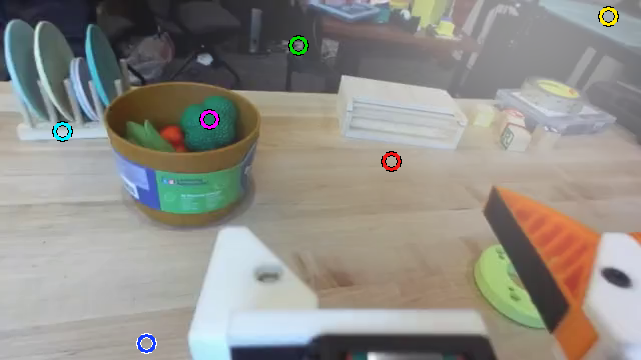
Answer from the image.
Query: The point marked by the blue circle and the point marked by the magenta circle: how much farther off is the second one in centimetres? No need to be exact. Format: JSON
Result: {"result_cm": 9}
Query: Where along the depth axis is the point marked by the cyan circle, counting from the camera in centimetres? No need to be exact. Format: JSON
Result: {"result_cm": 44}
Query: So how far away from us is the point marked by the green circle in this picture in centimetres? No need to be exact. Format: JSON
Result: {"result_cm": 319}
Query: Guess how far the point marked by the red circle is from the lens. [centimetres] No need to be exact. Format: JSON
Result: {"result_cm": 52}
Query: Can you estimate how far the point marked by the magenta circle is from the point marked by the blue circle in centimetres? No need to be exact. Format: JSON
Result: {"result_cm": 20}
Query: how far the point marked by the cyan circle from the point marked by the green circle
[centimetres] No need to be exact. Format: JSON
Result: {"result_cm": 299}
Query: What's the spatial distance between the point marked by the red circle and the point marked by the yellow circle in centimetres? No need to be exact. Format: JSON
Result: {"result_cm": 243}
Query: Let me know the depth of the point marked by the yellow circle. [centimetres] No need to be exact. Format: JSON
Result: {"result_cm": 211}
